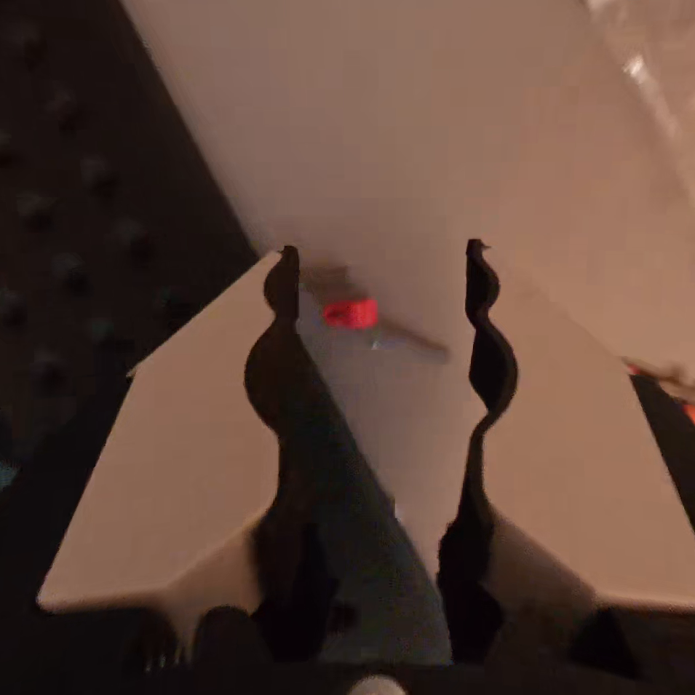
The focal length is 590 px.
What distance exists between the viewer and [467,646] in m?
0.208

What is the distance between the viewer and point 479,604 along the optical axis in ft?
0.673

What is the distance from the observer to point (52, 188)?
0.589ft

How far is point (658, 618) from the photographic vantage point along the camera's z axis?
6.1 cm

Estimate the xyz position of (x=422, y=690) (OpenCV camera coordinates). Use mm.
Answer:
(7, 30, 53)

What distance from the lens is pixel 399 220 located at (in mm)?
192

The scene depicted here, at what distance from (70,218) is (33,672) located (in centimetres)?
14.9

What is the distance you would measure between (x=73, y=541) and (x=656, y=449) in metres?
0.074

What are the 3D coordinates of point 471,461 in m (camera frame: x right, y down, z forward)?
(0.017, 0.015, 0.079)

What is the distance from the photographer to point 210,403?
89 mm

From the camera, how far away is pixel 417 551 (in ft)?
0.690

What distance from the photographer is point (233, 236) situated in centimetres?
18.7

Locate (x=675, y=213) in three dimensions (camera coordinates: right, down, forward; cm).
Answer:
(10.8, -4.4, 18.2)

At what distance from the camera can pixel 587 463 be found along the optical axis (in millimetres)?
77
